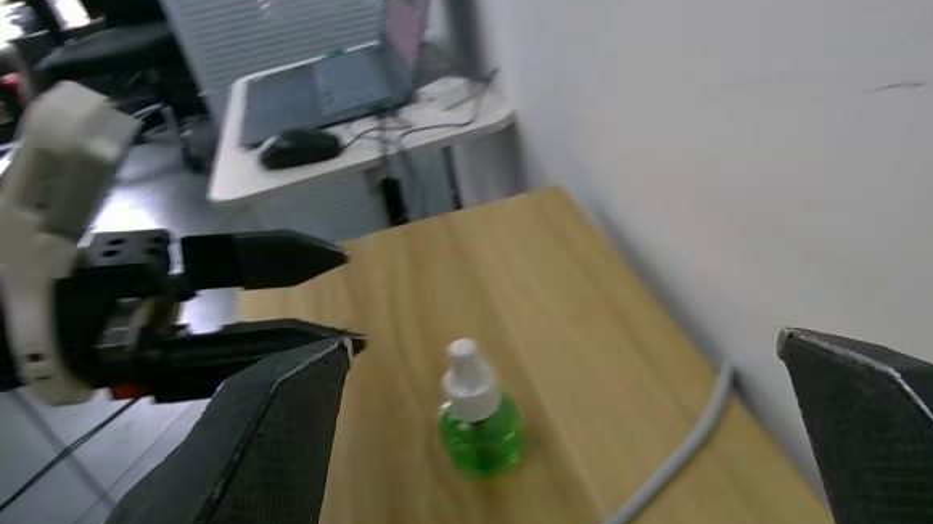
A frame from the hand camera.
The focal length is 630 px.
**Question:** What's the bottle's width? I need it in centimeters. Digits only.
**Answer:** 3.6

